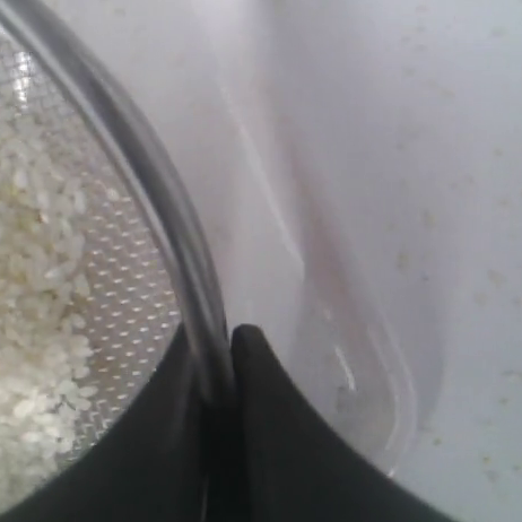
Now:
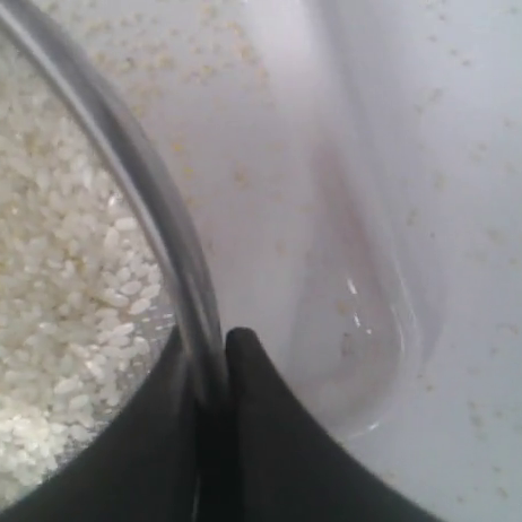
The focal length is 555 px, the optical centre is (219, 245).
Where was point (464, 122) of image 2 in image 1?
[449, 156]
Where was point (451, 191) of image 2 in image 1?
[441, 230]
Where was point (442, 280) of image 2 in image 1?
[440, 326]
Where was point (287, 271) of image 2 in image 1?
[271, 324]
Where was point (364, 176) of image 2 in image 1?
[343, 221]
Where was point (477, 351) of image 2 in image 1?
[486, 401]
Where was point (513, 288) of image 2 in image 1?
[520, 331]
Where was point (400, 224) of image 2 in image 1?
[388, 268]
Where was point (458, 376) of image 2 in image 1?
[466, 429]
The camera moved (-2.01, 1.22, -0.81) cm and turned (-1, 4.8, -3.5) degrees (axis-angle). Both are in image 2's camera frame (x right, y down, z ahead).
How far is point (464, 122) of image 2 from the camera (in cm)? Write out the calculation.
Match in image 1: (449, 156)
Lens distortion: small
Corrected for the turn = (449, 156) rotated by (1, -4.8, 3.5) degrees = (402, 161)
Parallax in x = 402 - 464 = -62 px
Pixels from centre = 402 - 219 = 183 px
Depth = (focal length × move right - pixels from centre × move ahead) / parallax = (555 × (-2.01) - 183 × (-0.81)) / (-62) = (-1115.55 - (-148.23)) / (-62) = -967.32 / (-62) = 15.6 cm
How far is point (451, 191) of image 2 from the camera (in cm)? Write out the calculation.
Match in image 1: (441, 230)
Lens distortion: small
Corrected for the turn = (441, 230) rotated by (1, -4.8, 3.5) degrees = (390, 233)
Parallax in x = 390 - 451 = -61 px
Pixels from centre = 390 - 219 = 171 px
Depth = (focal length × move right - pixels from centre × move ahead) / parallax = (555 × (-2.01) - 171 × (-0.81)) / (-61) = (-1115.55 - (-138.51)) / (-61) = -977.04 / (-61) = 16.0 cm
